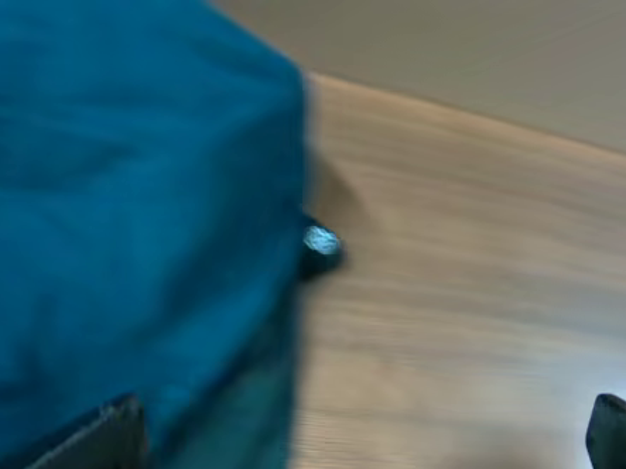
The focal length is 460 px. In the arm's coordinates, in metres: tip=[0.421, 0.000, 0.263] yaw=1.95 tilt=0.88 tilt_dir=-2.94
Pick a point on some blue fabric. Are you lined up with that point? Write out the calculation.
Blue fabric: pixel (110, 110)
Where the gripper would land if lowered straight down: (287, 440)
Offset right in the image ≈ -0.114 m
Offset up in the image ≈ 0.155 m
Image right, in the arm's axes = (cos(yaw), sin(yaw)) = (cos(1.95), sin(1.95)) = (-0.370, 0.929)
Image up, in the arm's axes = (-sin(yaw), cos(yaw)) = (-0.929, -0.370)
Move = offset right × image right + offset up × image up = -0.114 × (-0.370, 0.929) + 0.155 × (-0.929, -0.370) = (-0.102, -0.163) m
Target = tip + move = (0.421, 0.000) + (-0.102, -0.163) = (0.319, -0.163) m
Distance to move = √((-0.102)² + (-0.163)²) = 0.192 m
Lined up (within 0.02 m)? 0.192 ≥ 0.02, so no
